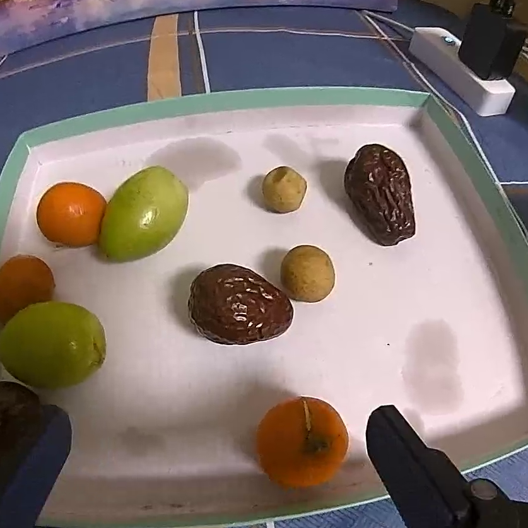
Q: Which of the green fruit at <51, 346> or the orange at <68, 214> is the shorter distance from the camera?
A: the green fruit
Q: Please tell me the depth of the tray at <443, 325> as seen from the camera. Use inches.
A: 6.7 inches
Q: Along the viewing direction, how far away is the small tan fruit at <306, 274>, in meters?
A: 0.166 meters
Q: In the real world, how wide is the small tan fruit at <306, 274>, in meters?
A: 0.024 meters
